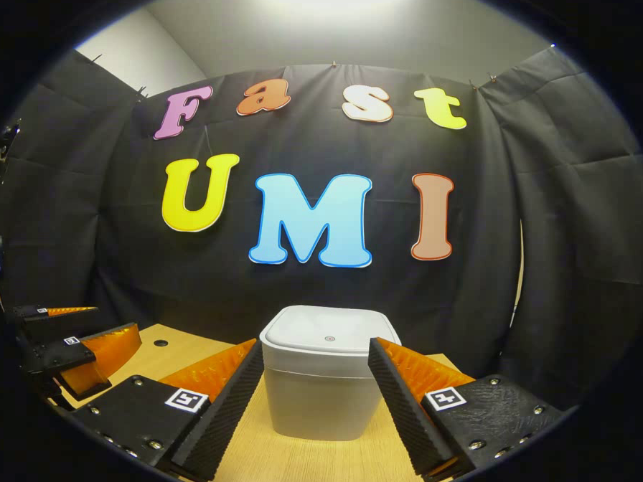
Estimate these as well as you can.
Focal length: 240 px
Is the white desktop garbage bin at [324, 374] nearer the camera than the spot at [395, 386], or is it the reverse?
Pretty sure it's the spot at [395, 386].
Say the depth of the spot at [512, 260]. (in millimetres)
It's roughly 573 millimetres from the lens.
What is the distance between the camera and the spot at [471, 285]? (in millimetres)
638 millimetres.
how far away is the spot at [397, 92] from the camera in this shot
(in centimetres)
Somewhere near 68.6 centimetres.
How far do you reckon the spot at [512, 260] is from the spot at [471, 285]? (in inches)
I'd say 7.2 inches.
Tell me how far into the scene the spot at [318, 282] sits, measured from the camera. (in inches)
It's 25.1 inches away.
